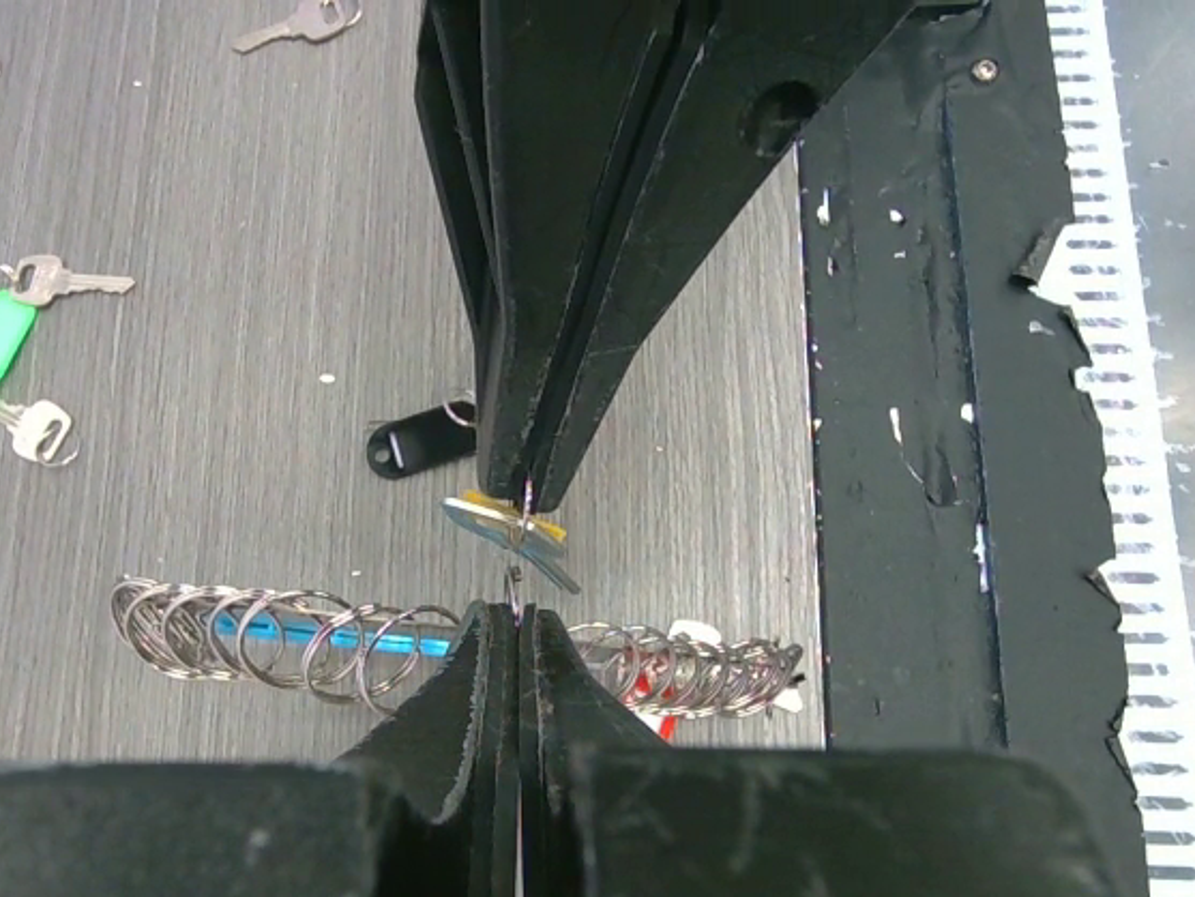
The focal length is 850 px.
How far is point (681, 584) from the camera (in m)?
0.311
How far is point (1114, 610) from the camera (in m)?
0.297
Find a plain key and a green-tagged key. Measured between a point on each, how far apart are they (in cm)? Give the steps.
Plain key: at (43, 277), depth ≈ 35.5 cm
Green-tagged key: at (5, 320), depth ≈ 34.9 cm
Gap across the image ≈ 2.3 cm
Depth gap = 35.5 - 34.9 = 0.6 cm
Total distance = √(gap across the image² + depth gap²) = √(2.3² + 0.6²) = 2.4 cm
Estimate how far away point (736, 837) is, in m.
0.032
